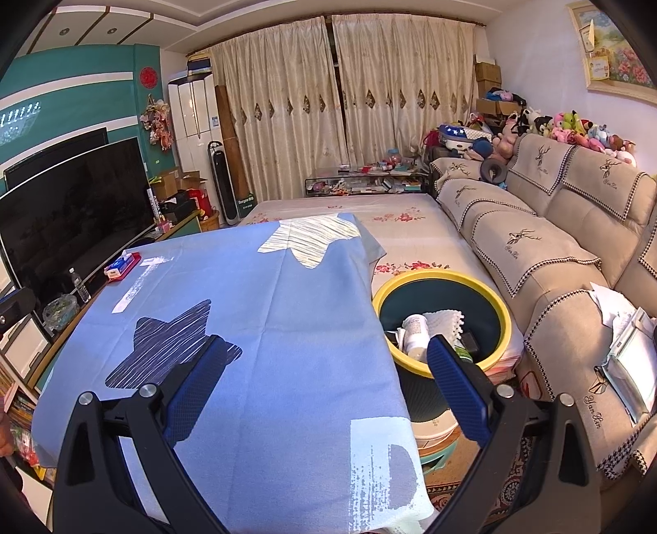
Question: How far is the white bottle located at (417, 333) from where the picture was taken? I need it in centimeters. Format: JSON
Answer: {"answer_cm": 40.5}

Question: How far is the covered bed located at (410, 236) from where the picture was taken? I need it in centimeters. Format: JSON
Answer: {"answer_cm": 159.7}

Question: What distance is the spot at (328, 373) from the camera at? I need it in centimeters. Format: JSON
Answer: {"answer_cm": 25.0}

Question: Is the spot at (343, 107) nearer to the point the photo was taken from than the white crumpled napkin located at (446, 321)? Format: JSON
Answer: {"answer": false}

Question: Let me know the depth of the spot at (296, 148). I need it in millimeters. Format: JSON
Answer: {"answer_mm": 2623}

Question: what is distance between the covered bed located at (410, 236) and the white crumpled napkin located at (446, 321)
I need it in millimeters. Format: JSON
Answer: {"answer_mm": 1314}

